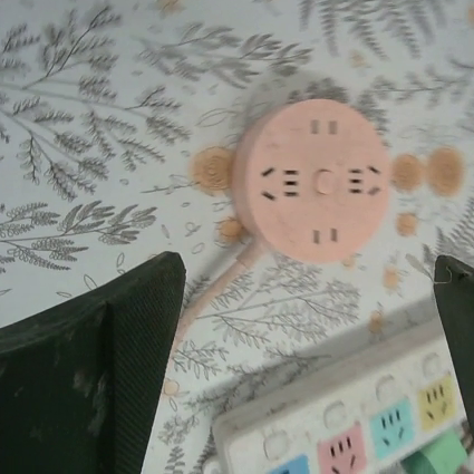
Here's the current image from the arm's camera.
Reading the picture like a line of English text, which of the green plug at pixel [443, 456] or the round pink socket at pixel [311, 164] would you reach last? Answer: The green plug
If this photo were flipped horizontally, left to right, would the green plug at pixel [443, 456] be on the right or left side of the round pink socket at pixel [311, 164]? Answer: Left
Suppose the left side of the image were blacked out. Would the white socket strip at pixel [368, 409] be hidden? Answer: No
